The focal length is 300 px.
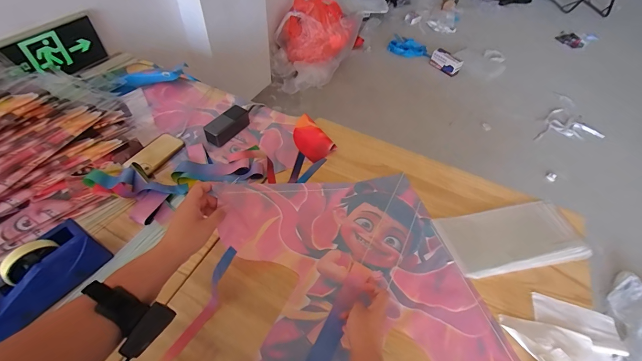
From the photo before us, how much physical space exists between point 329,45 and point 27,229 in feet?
5.566

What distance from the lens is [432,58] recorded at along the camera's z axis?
206.6 cm

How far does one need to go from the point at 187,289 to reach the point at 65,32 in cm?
86.3

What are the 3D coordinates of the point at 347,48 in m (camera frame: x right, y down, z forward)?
(0.168, -0.852, 1.911)

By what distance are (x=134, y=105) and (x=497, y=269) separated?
102.7 cm

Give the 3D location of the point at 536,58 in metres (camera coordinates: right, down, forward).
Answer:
(1.581, -0.897, 2.177)

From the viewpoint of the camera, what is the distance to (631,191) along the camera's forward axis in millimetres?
1476

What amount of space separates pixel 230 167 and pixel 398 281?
488 millimetres

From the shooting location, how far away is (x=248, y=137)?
855 mm

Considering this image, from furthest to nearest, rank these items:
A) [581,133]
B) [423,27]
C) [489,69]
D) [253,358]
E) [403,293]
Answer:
[423,27]
[489,69]
[581,133]
[403,293]
[253,358]

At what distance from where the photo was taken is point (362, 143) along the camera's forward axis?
85.9cm

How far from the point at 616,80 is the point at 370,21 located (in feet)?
5.706

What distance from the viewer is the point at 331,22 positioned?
5.886 ft

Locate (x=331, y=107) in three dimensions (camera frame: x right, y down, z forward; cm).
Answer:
(6.0, -43.1, 174.1)

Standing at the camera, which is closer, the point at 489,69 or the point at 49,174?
the point at 49,174

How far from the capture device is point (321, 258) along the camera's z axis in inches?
25.35

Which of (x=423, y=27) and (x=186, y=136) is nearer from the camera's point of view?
(x=186, y=136)

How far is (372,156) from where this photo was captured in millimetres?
834

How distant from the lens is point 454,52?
2.220 meters

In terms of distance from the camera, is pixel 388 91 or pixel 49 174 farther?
pixel 388 91

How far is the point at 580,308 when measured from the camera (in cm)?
60.9

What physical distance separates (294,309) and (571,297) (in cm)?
57.6

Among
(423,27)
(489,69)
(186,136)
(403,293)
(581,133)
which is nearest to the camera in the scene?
(403,293)
